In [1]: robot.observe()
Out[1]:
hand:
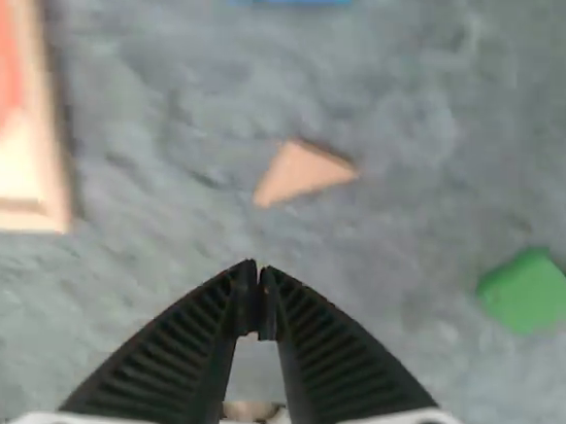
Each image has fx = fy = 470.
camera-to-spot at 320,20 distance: 6.8 in
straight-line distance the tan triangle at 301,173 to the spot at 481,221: 3.4 in
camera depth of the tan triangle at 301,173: 7.7 in
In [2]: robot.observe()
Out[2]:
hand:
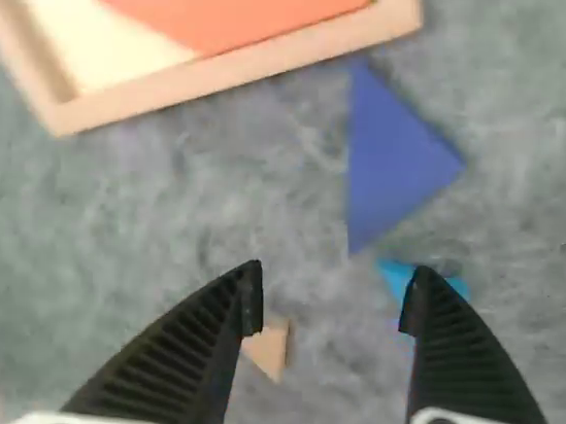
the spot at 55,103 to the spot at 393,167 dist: 4.4 in
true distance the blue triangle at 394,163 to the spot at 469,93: 1.2 in
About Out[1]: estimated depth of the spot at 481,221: 8.3 in
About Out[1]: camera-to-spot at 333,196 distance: 8.3 in
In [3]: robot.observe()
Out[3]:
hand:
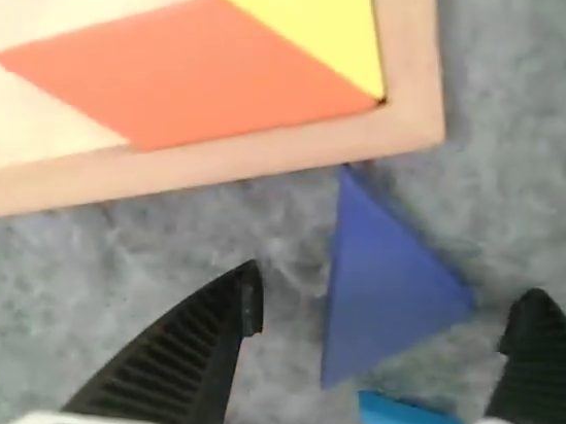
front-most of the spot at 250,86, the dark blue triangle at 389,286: the spot at 250,86
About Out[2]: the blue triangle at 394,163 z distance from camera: 5.9 in
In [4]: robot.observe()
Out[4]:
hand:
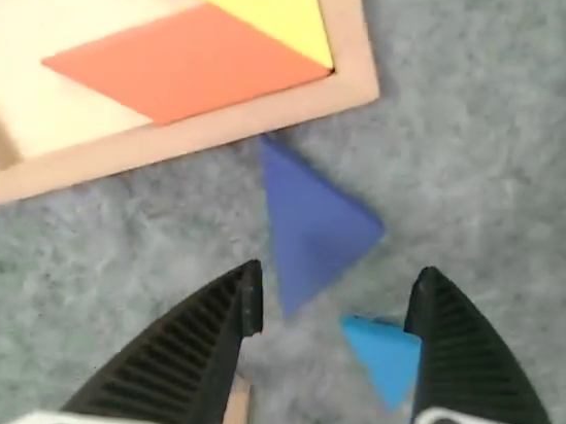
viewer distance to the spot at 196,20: 4.7 in
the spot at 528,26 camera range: 4.9 in
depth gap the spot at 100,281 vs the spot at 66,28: 1.7 in
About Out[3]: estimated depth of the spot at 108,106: 3.8 in
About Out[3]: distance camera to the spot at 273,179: 4.4 in
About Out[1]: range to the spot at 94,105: 7.7 in
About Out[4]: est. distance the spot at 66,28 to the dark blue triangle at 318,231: 3.7 in
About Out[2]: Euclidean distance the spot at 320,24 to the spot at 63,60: 3.3 in
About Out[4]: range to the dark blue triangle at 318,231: 6.1 in
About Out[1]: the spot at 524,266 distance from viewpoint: 8.4 in
